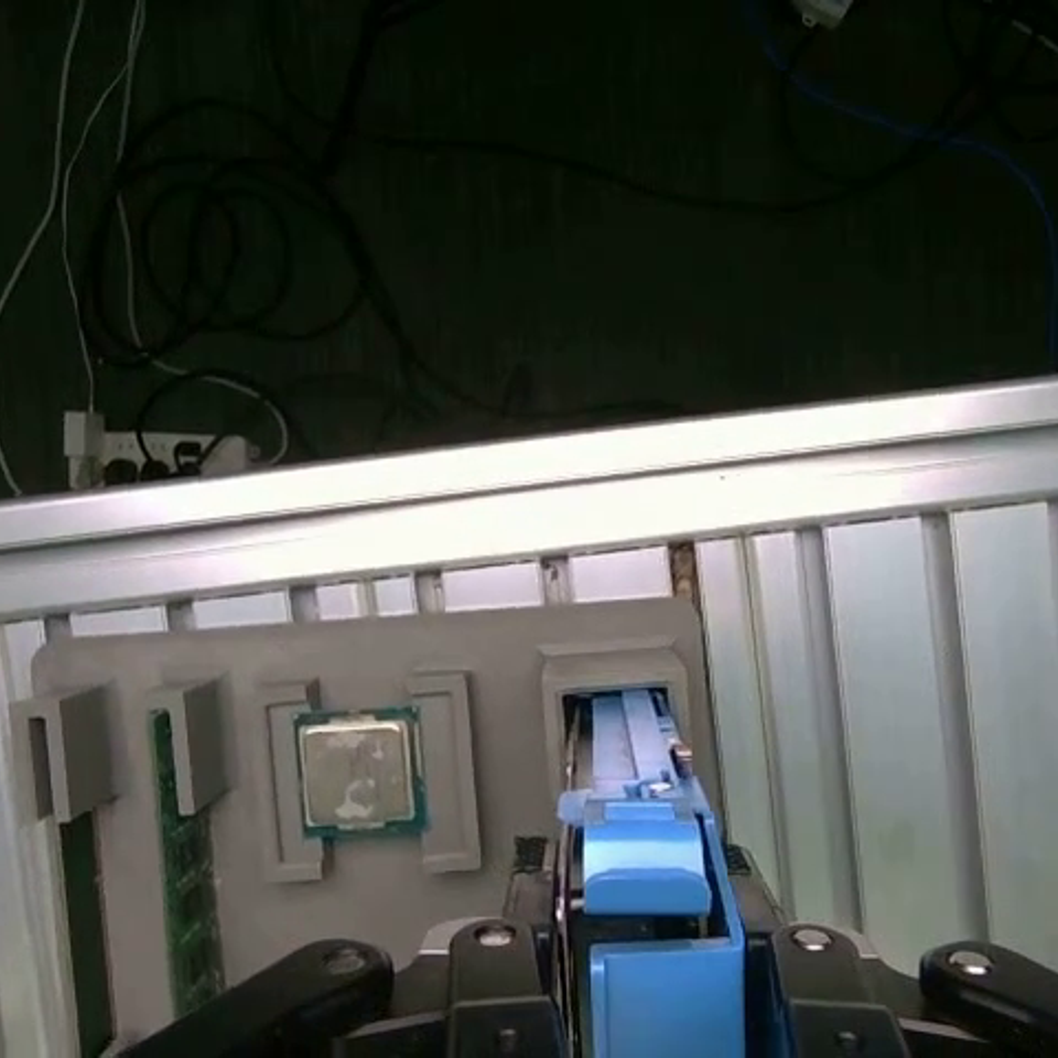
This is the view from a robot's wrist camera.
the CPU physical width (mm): 36
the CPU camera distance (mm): 255
